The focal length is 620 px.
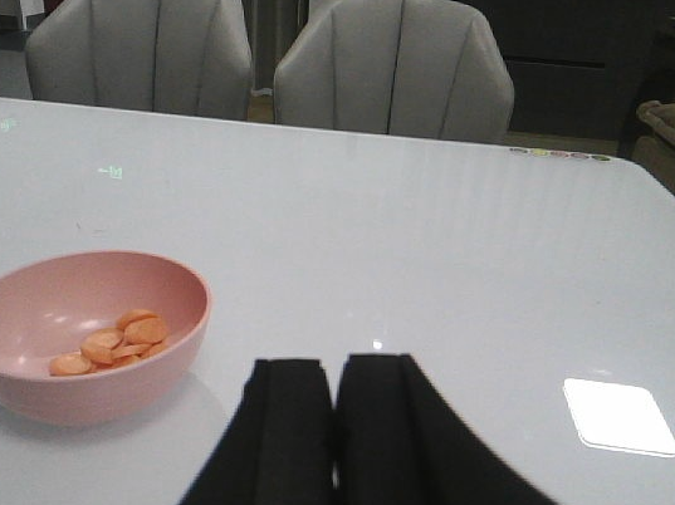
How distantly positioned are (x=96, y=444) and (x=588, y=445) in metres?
0.283

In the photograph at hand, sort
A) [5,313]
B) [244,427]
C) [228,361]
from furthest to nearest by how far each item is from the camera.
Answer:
[228,361] → [5,313] → [244,427]

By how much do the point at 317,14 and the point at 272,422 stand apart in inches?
50.76

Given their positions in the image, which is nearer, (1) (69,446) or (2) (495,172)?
(1) (69,446)

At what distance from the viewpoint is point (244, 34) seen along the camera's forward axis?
127.4 centimetres

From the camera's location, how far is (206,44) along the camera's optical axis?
129.4 cm

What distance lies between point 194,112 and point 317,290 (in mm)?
955

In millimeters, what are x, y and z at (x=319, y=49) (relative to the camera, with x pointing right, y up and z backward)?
(-36, 410, -1242)

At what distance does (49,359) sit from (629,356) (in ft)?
1.306

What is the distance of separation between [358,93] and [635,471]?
1046 millimetres

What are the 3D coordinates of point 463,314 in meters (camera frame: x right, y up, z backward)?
(0.099, -0.049, -0.492)

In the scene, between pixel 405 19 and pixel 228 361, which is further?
pixel 405 19

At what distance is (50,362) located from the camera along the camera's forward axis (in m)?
0.377

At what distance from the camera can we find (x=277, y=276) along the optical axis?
0.520 m

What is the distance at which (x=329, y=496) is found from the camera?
7.8 centimetres

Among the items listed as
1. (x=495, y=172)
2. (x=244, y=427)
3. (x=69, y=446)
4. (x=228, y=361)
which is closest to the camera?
(x=244, y=427)

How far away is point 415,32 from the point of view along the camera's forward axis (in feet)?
4.178

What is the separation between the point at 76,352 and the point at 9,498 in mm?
104

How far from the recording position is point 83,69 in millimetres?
1310

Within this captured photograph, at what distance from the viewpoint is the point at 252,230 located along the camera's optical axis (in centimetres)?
59.4

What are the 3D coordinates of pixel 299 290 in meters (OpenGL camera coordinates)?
(-0.031, -0.031, -0.503)

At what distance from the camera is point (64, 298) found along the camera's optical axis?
1.298ft

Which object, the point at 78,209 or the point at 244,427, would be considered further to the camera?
the point at 78,209
